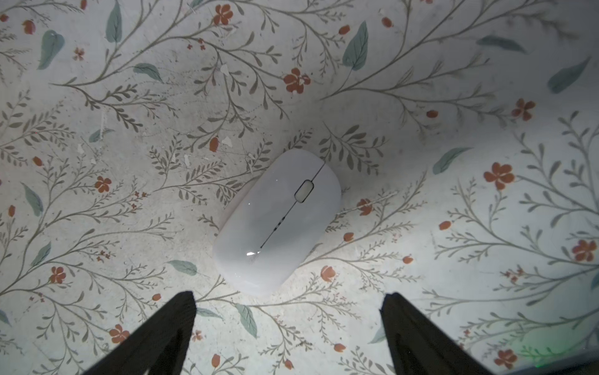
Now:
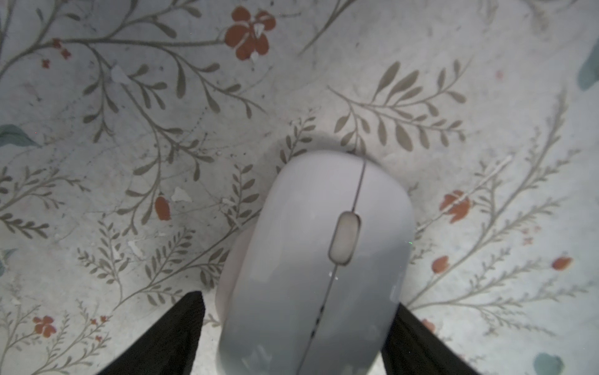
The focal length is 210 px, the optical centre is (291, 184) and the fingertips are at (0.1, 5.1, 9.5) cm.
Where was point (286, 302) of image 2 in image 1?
[267, 207]
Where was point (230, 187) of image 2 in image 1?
[256, 149]
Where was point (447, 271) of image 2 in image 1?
[351, 241]
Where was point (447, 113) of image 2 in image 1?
[373, 158]
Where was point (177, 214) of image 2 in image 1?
[220, 151]
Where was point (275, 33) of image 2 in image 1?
[308, 87]
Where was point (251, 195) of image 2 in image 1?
[265, 157]
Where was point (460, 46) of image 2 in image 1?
[387, 130]
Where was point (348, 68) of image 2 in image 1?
[335, 117]
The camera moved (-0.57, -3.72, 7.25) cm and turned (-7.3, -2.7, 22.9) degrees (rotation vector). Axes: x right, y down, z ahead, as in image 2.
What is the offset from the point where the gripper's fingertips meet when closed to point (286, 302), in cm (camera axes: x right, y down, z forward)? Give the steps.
Same point in image 1: (267, 207)
Lens distortion: small
Without the rotation = (267, 207) rotated by (7.3, 2.7, -22.9) degrees = (282, 186)
Parallax in y = 186 - 302 = -116 px
Pixels from centre = 186 - 184 = 2 px
Depth = (focal length × move down - pixels from centre × move ahead) / parallax = (210 × (-3.72) - 2 × 7.25) / (-116) = (-781.2 - 14.5) / (-116) = -795.7 / (-116) = 6.9 cm
Right of the camera ≈ -0.1 cm
Down from the camera ≈ 3.6 cm
From the fingertips = (right, down, depth) - fingertips = (-0.1, 3.6, 6.9) - (0.1, 5.1, 9.5) = (-0.2, -1.5, -2.6) cm
Would closing now pinch that exact spot? no
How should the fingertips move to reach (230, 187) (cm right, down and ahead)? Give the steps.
Same point in image 1: (256, 149)
Lens distortion: small
Without the rotation = (256, 149) rotated by (7.3, 2.7, -22.9) degrees = (249, 137)
Parallax in y = 137 - 187 = -50 px
Pixels from centre = 137 - 184 = -47 px
Depth = (focal length × move down - pixels from centre × move ahead) / parallax = (210 × (-3.72) - (-47) × 7.25) / (-50) = (-781.2 - (-340.75)) / (-50) = -440.45 / (-50) = 8.8 cm
Right of the camera = (x - centre x) × depth / focal length = (230 - 291) × 8.8 / 210 = -2.6 cm
Down from the camera = (y - centre y) × depth / focal length = (187 - 184) × 8.8 / 210 = 0.1 cm
From the fingertips = (right, down, depth) - fingertips = (-2.6, 0.1, 8.8) - (0.1, 5.1, 9.5) = (-2.7, -5.0, -0.7) cm
Would closing now pinch that exact spot? no
